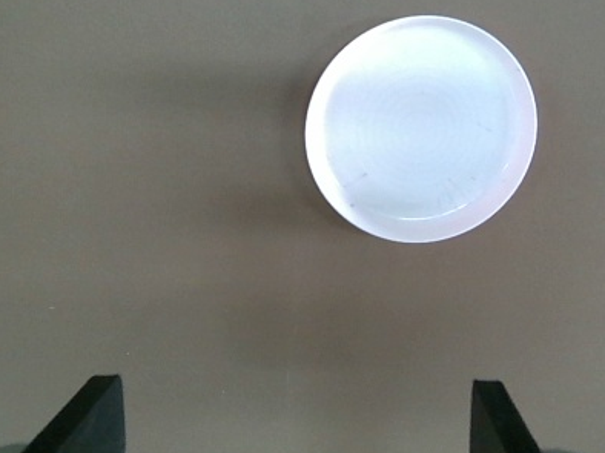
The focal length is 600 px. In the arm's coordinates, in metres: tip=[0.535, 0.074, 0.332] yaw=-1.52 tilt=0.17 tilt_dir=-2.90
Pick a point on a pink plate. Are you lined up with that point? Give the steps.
Pink plate: pixel (421, 129)
Spot straight below the gripper: (309, 142)
Error right in the image ≈ 0.089 m
Error up in the image ≈ 0.006 m
Image right, in the arm's axes = (cos(yaw), sin(yaw)) = (cos(-1.52), sin(-1.52)) = (0.051, -0.999)
Image up, in the arm's axes = (-sin(yaw), cos(yaw)) = (0.999, 0.051)
Move = error right × image right + error up × image up = 0.089 × (0.051, -0.999) + 0.006 × (0.999, 0.051) = (0.011, -0.089) m
Target = tip + move = (0.535, 0.074) + (0.011, -0.089) = (0.546, -0.015) m
Distance to move = √(0.011² + (-0.089)²) = 0.090 m
Lined up (within 0.02 m)? 0.090 ≥ 0.02, so no
